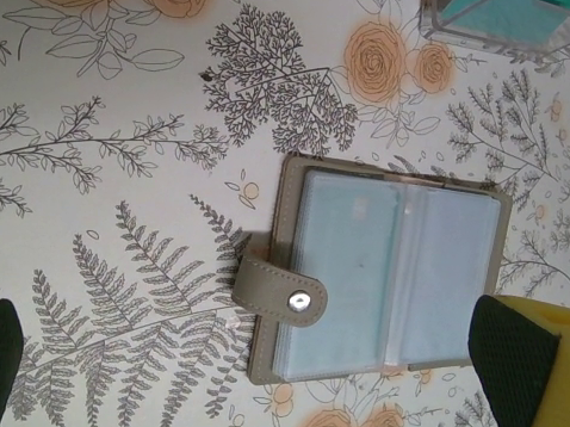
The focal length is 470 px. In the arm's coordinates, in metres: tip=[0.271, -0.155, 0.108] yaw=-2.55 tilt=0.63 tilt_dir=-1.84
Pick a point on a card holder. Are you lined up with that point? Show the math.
Card holder: at (376, 273)
Going straight down, the gripper lands at: (123, 229)
Gap right in the image ≈ 0.121 m
Gap up in the image ≈ -0.035 m
Image right, in the arm's axes = (cos(yaw), sin(yaw)) = (cos(-2.55), sin(-2.55)) = (-0.830, -0.558)
Image up, in the arm's axes = (-sin(yaw), cos(yaw)) = (0.558, -0.830)
Move = gap right × image right + gap up × image up = 0.121 × (-0.830, -0.558) + (-0.035) × (0.558, -0.830) = (-0.120, -0.038) m
Target = tip + move = (0.271, -0.155) + (-0.120, -0.038) = (0.151, -0.193) m
Distance to move = √((-0.120)² + (-0.038)²) = 0.126 m
Lined up (within 0.02 m)? 0.126 ≥ 0.02, so no
